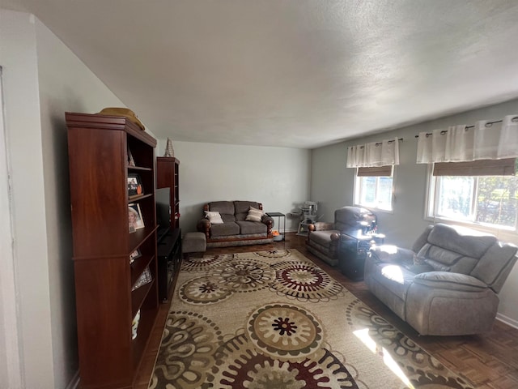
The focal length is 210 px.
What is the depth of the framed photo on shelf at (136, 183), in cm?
191.2
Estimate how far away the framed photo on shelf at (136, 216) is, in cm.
198.4
